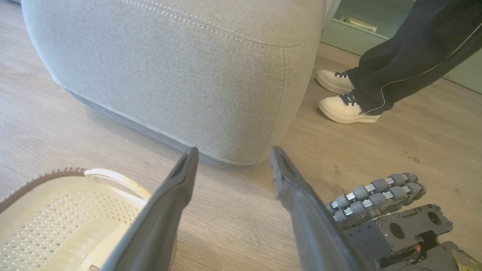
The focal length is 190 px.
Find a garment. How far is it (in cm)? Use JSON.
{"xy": [437, 38], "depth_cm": 46.9}
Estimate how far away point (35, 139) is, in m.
0.434
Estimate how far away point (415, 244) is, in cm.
27.6
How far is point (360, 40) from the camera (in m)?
1.312
